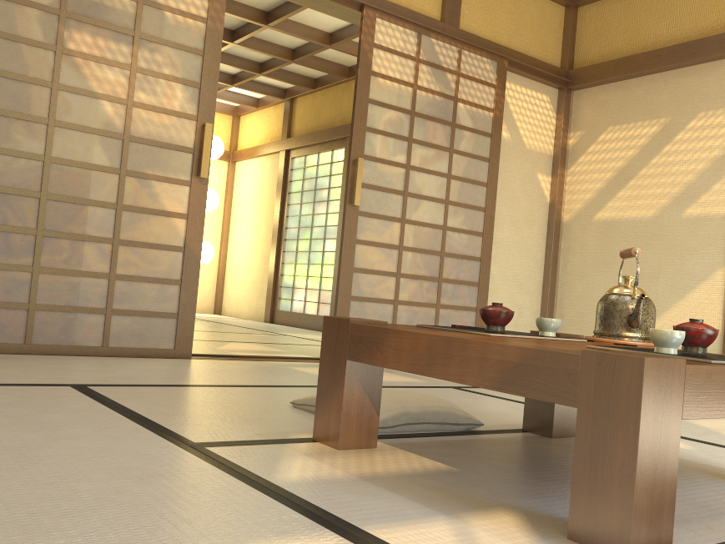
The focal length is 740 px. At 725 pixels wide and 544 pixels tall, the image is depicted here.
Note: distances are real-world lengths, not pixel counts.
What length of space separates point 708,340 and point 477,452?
703mm

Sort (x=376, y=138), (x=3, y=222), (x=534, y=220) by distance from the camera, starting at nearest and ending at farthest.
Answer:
(x=3, y=222), (x=376, y=138), (x=534, y=220)

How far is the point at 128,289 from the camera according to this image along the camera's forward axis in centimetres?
383

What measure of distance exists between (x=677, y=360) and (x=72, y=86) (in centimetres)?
323

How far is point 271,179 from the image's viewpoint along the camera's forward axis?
385 inches

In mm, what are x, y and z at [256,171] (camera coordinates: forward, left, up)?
(10155, 1460, 1384)

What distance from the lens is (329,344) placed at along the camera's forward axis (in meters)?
2.05

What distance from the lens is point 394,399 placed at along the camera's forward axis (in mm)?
2464

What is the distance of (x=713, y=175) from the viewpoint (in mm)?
4973

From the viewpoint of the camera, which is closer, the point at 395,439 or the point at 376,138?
the point at 395,439

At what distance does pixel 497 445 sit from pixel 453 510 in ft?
2.65

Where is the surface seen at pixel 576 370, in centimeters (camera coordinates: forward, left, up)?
(139, -40, -18)

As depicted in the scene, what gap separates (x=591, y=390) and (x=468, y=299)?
12.9 ft

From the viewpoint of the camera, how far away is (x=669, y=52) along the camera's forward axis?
205 inches

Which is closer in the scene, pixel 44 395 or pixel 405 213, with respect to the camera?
pixel 44 395

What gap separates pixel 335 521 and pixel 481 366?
1.51 feet

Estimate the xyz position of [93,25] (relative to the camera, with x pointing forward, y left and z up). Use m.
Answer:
(3.69, 1.35, 1.24)

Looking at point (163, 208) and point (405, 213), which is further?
point (405, 213)

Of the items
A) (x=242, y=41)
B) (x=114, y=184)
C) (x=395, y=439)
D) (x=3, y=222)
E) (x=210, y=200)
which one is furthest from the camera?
(x=210, y=200)

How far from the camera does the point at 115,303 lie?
12.4 feet

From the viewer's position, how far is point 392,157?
4844mm

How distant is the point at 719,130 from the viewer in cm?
497

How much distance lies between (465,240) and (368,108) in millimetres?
1201
